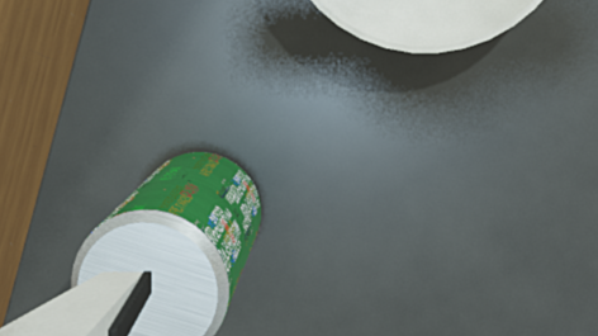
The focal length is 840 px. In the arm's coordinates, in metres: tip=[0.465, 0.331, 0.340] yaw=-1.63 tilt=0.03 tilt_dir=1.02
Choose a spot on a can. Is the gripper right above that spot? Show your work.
Can: at (181, 249)
Spot straight below the gripper: (368, 81)
Offset right in the image ~ -0.076 m
Offset up in the image ~ -0.054 m
Image right, in the arm's axes = (cos(yaw), sin(yaw)) = (cos(-1.63), sin(-1.63)) = (-0.059, -0.998)
Image up, in the arm's axes = (-sin(yaw), cos(yaw)) = (0.998, -0.059)
Move = offset right * image right + offset up * image up = -0.076 * (-0.059, -0.998) + (-0.054) * (0.998, -0.059) = (-0.049, 0.079) m
Target = tip + move = (0.465, 0.331) + (-0.049, 0.079) = (0.416, 0.410) m
Length of the move = sqrt((-0.049)**2 + 0.079**2) = 0.093 m
Lined up (within 0.02 m)? 0.093 >= 0.02, so no
